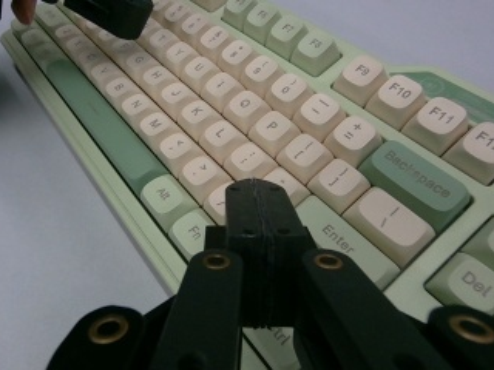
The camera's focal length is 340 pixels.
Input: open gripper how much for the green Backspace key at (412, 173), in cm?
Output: 1.8 cm
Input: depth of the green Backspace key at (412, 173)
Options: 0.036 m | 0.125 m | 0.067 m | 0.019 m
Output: 0.125 m
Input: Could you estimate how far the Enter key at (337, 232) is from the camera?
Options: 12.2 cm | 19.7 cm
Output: 12.2 cm
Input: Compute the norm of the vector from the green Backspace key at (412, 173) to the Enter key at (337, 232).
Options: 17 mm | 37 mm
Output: 37 mm
